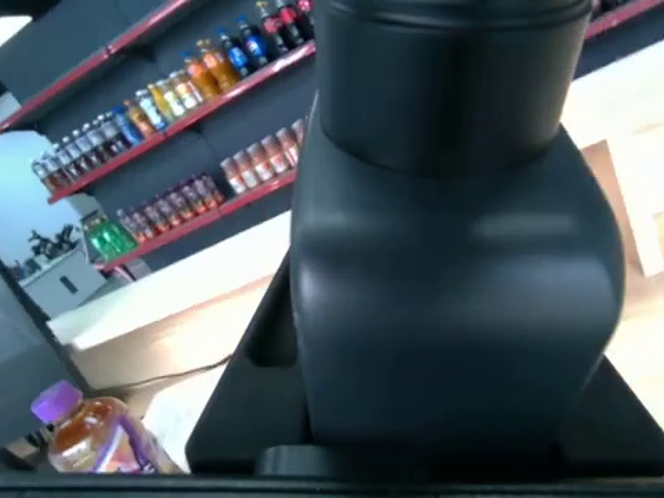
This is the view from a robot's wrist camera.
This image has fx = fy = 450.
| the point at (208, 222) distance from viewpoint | 2.2 metres |
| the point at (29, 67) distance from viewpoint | 2.2 metres |
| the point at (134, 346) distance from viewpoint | 0.8 metres |
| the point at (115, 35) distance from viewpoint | 2.1 metres |
